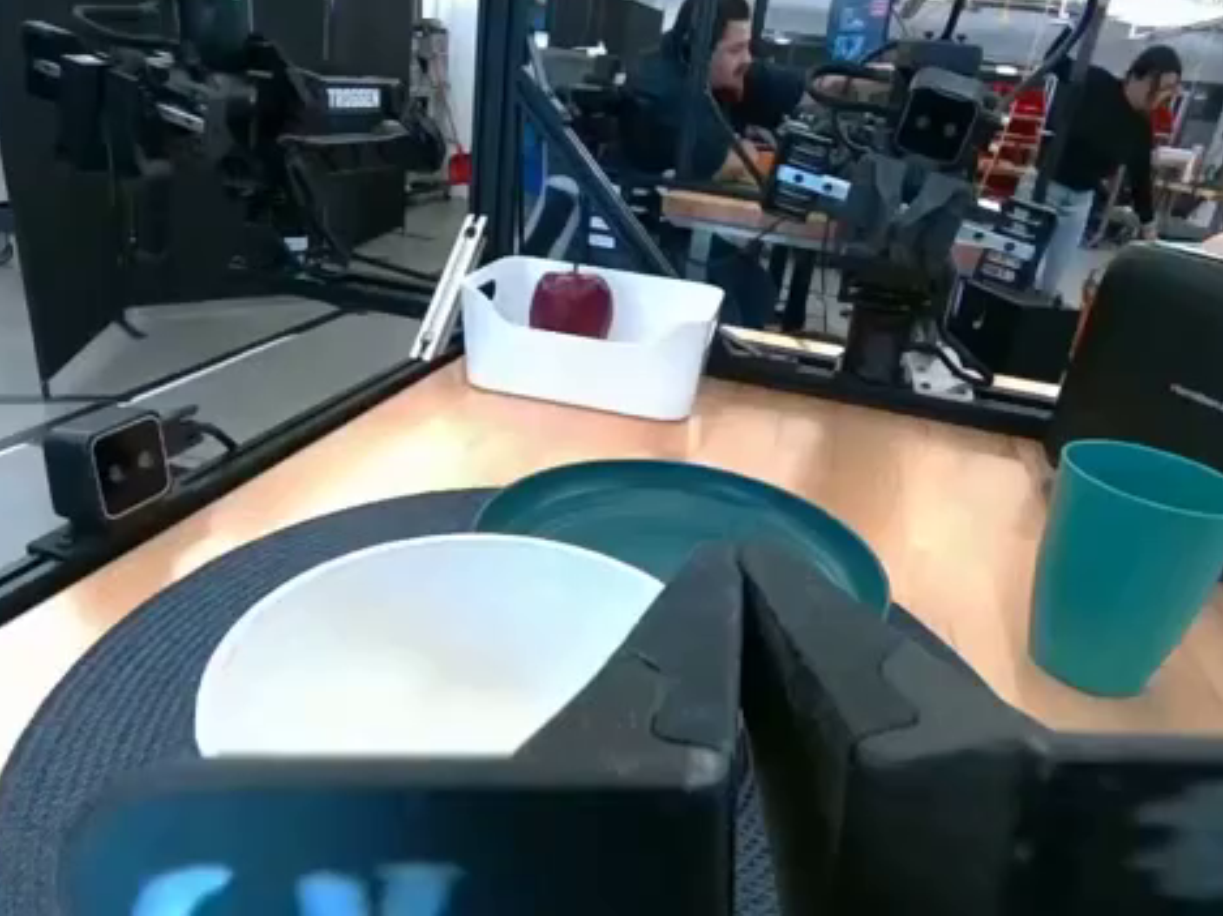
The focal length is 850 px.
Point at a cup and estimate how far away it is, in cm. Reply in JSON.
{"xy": [1151, 512], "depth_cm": 34.5}
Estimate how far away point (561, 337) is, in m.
0.64
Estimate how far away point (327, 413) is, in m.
0.58
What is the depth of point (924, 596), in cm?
45.7
